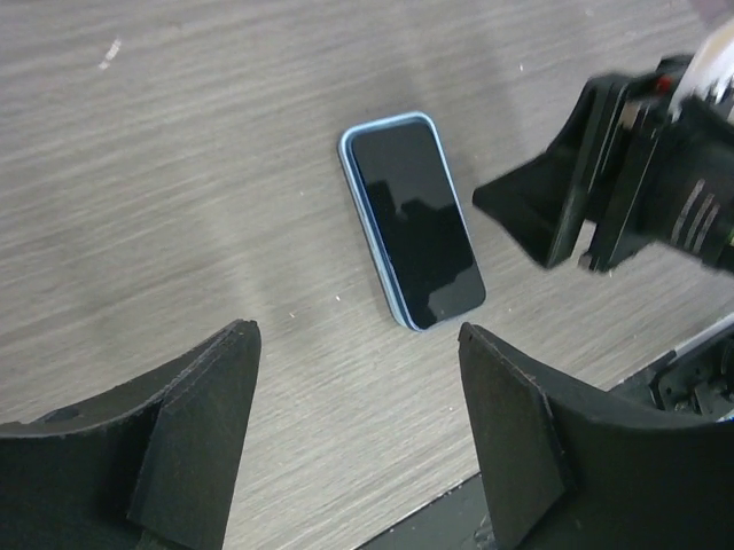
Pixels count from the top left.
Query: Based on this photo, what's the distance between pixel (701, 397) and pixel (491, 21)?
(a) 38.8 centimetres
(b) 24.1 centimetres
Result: a
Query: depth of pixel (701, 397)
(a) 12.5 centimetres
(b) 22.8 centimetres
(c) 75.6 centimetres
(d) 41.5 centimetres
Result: d
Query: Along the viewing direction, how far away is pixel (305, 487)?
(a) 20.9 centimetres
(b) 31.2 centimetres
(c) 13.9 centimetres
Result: b
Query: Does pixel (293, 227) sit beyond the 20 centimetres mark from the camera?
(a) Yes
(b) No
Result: a
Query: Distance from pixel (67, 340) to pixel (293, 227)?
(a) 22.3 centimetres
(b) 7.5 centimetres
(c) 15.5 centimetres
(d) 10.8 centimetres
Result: c
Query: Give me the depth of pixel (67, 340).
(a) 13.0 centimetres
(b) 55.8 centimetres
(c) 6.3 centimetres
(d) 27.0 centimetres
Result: d
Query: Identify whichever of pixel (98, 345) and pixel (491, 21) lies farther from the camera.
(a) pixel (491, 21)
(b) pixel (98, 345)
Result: a
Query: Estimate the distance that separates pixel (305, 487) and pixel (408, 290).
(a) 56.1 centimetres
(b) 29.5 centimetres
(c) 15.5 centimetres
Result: c
